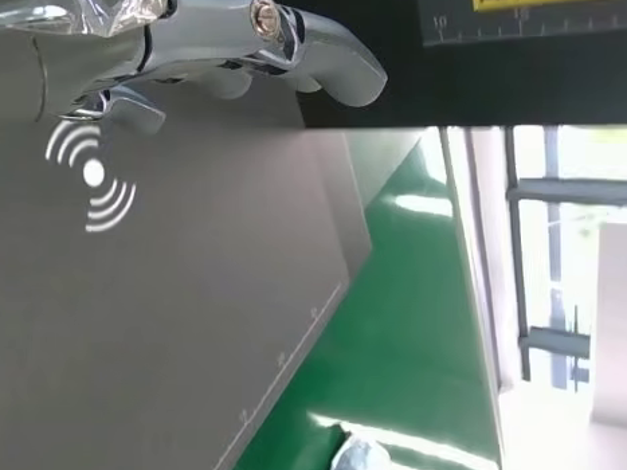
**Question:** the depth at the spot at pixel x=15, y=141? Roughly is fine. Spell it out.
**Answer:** Twenty-two centimetres

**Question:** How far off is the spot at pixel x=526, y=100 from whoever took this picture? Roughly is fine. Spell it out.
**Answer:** Thirty-two centimetres

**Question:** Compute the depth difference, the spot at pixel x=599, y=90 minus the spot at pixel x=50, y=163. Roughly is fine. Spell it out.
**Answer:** Seven centimetres

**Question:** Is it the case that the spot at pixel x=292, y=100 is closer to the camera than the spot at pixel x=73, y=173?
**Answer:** No

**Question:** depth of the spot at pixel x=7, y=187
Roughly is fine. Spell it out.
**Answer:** Twenty-one centimetres

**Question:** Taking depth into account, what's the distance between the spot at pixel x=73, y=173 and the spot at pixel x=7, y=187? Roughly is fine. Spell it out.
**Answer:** Three centimetres

